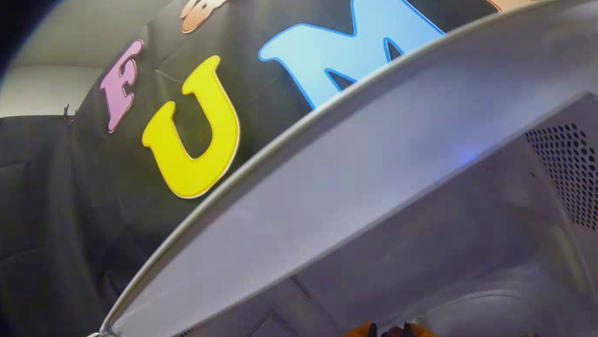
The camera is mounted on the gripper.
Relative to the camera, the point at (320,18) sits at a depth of 545 mm.
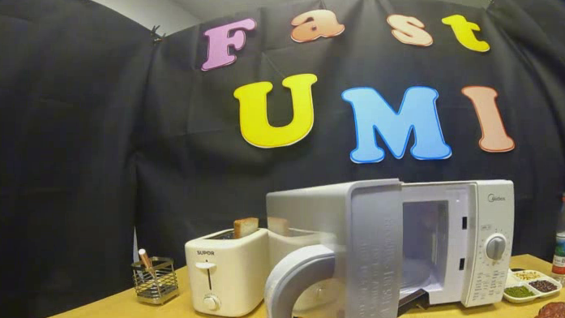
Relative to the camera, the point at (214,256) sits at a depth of 426 mm.
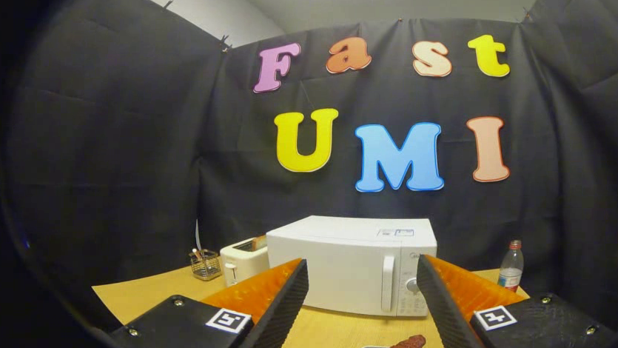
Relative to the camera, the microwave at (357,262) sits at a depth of 477 mm.
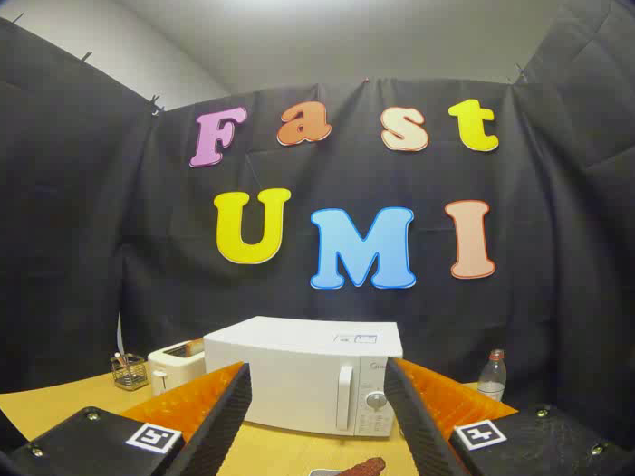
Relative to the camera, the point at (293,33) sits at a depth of 1970 mm.
